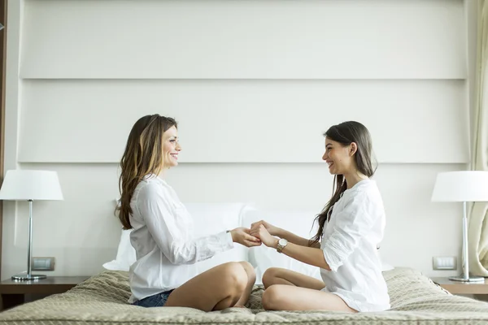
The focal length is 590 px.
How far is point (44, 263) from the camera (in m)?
3.748
